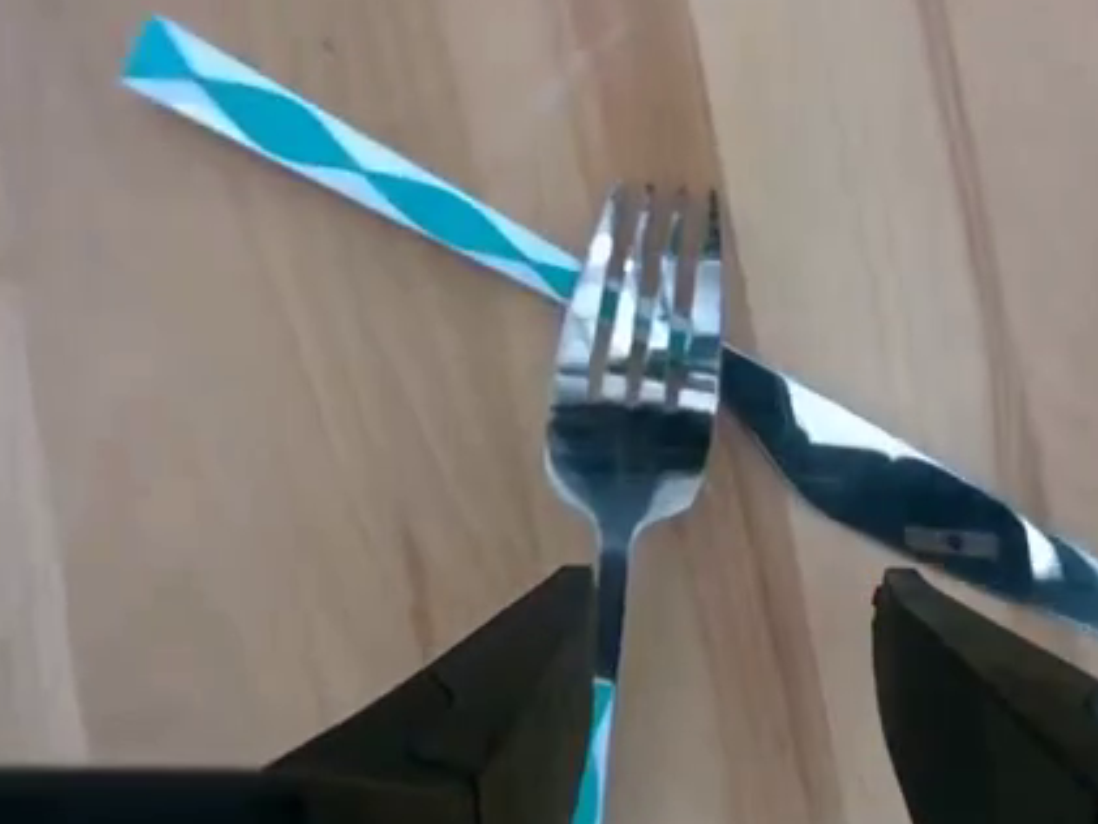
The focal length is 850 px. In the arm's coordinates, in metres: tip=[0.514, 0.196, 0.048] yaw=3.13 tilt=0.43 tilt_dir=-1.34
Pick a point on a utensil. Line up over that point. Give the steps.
Utensil: at (864, 475)
Going straight down, the gripper lands at: (740, 568)
Gap right in the image ≈ 0.021 m
Gap up in the image ≈ 0.017 m
Image right, in the arm's axes = (cos(yaw), sin(yaw)) = (cos(3.13), sin(3.13)) = (-1.000, 0.012)
Image up, in the arm's axes = (-sin(yaw), cos(yaw)) = (-0.012, -1.000)
Move = gap right * image right + gap up * image up = 0.021 * (-1.000, 0.012) + 0.017 * (-0.012, -1.000) = (-0.021, -0.017) m
Target = tip + move = (0.514, 0.196) + (-0.021, -0.017) = (0.493, 0.179) m
Length of the move = sqrt((-0.021)^2 + (-0.017)^2) = 0.027 m
Lined up before moving (within 0.02 m)? 0.027 >= 0.02, so no
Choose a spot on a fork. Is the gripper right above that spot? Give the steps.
Fork: at (637, 361)
Going straight down, the gripper lands at: (740, 568)
Gap right in the image ≈ -0.016 m
Gap up in the image ≈ 0.034 m
Image right, in the arm's axes = (cos(yaw), sin(yaw)) = (cos(3.13), sin(3.13)) = (-1.000, 0.012)
Image up, in the arm's axes = (-sin(yaw), cos(yaw)) = (-0.012, -1.000)
Move = gap right * image right + gap up * image up = -0.016 * (-1.000, 0.012) + 0.034 * (-0.012, -1.000) = (0.016, -0.034) m
Target = tip + move = (0.514, 0.196) + (0.016, -0.034) = (0.530, 0.162) m
Length of the move = sqrt(0.016^2 + (-0.034)^2) = 0.038 m
Lined up (within 0.02 m)? 0.038 >= 0.02, so no
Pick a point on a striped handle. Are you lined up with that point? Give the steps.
Striped handle: at (186, 74)
Going straight down, the gripper lands at: (740, 568)
Gap right in the image ≈ -0.099 m
Gap up in the image ≈ 0.088 m
Image right, in the arm's axes = (cos(yaw), sin(yaw)) = (cos(3.13), sin(3.13)) = (-1.000, 0.012)
Image up, in the arm's axes = (-sin(yaw), cos(yaw)) = (-0.012, -1.000)
Move = gap right * image right + gap up * image up = -0.099 * (-1.000, 0.012) + 0.088 * (-0.012, -1.000) = (0.098, -0.089) m
Target = tip + move = (0.514, 0.196) + (0.098, -0.089) = (0.612, 0.107) m
Length of the move = sqrt(0.098^2 + (-0.089)^2) = 0.132 m
Lined up (within 0.02 m)? 0.132 >= 0.02, so no
